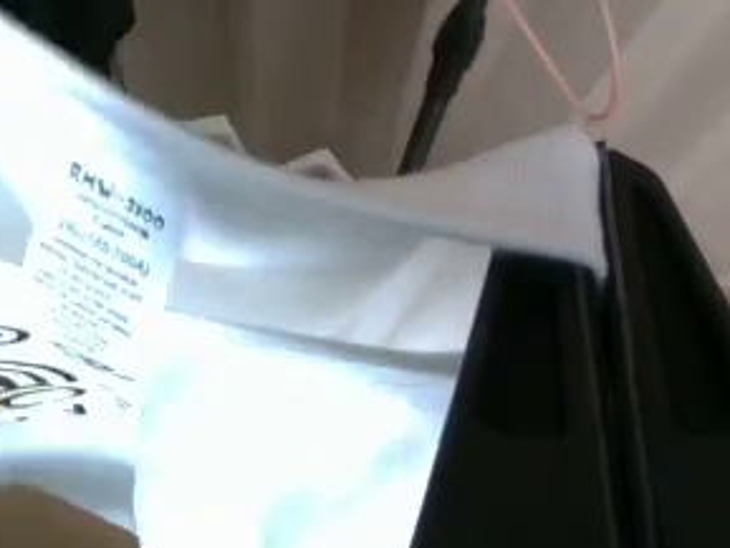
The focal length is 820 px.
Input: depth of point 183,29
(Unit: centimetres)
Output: about 111.7 centimetres
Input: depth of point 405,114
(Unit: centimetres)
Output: about 115.5 centimetres
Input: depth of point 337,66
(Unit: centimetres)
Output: about 112.6 centimetres
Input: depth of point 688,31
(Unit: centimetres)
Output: about 83.9 centimetres
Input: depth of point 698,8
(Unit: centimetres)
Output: about 80.1 centimetres
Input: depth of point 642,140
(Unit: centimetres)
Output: about 104.9 centimetres
